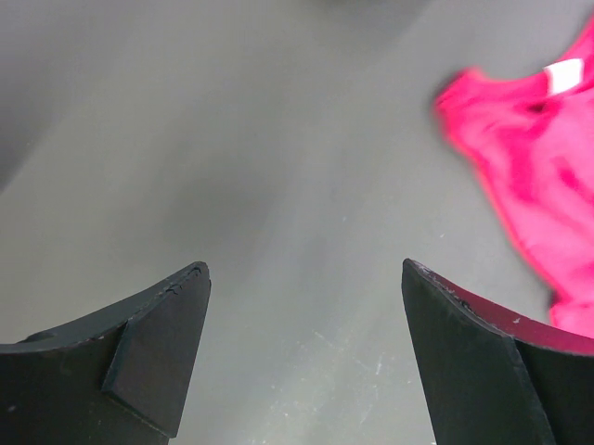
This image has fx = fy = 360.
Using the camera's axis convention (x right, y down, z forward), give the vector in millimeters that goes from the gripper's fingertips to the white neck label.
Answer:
[230, -150, 163]
